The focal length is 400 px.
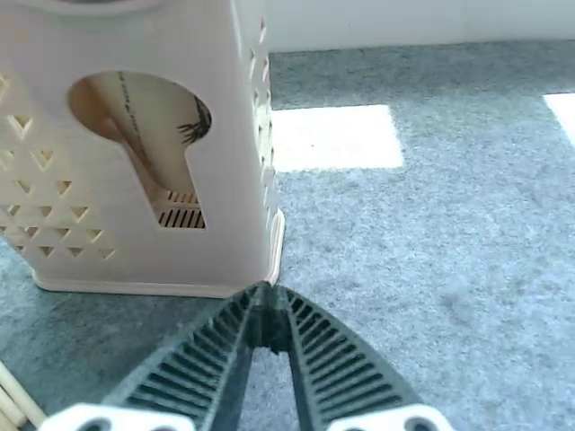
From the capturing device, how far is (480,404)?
18.3cm

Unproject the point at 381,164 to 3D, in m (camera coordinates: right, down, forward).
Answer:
(0.061, -0.038, 0.298)

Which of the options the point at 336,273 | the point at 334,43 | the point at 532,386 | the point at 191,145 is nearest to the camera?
the point at 191,145

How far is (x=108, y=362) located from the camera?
0.199 metres

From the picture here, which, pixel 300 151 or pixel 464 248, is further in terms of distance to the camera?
pixel 300 151

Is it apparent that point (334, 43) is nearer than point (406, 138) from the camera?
No

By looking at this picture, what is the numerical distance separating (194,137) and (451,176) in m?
0.202

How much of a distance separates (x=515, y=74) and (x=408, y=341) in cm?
31.1

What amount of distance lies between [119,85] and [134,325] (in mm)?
130

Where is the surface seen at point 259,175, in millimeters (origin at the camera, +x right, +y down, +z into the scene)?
(-16, -17, 169)

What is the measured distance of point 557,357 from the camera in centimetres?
19.7

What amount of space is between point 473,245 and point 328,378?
18.8 centimetres

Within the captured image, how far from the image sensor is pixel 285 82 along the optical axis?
1.256ft

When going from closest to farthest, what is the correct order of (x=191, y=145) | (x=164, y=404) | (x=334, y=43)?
(x=164, y=404)
(x=191, y=145)
(x=334, y=43)

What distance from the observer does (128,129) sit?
0.151 metres

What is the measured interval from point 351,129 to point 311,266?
0.141 m

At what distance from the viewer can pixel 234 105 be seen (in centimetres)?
13.6

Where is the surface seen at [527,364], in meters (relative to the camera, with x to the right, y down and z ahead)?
(0.110, 0.071, 0.195)

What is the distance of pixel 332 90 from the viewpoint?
1.223ft

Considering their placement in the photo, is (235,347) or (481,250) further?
(481,250)

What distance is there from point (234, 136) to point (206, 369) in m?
0.083

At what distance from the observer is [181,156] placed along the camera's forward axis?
0.521 feet

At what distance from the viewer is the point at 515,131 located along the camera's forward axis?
32.4 cm
